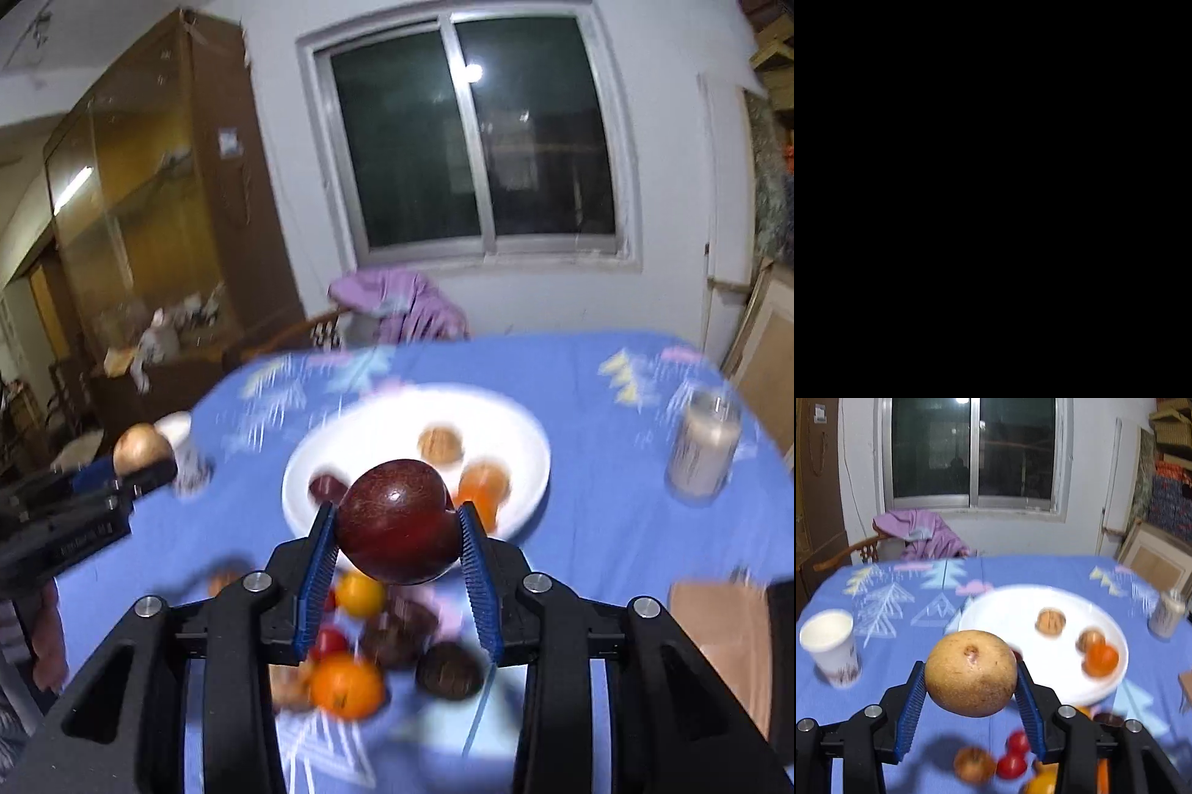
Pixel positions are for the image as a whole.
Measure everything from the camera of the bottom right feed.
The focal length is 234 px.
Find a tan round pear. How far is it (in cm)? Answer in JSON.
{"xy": [971, 673], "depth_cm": 9.4}
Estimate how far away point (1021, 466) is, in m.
1.236
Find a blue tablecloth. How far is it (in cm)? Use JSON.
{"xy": [905, 626], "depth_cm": 38.0}
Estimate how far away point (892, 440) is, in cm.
110.2
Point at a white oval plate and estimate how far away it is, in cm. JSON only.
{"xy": [1011, 618], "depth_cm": 38.6}
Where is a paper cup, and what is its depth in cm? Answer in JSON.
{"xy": [831, 648], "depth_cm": 22.2}
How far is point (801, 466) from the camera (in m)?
0.655
